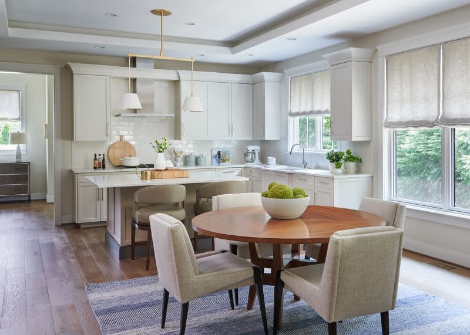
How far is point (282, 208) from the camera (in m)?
2.982
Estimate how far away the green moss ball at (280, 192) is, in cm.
297.9
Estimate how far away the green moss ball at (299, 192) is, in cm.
304.5
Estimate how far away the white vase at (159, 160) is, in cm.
502.0
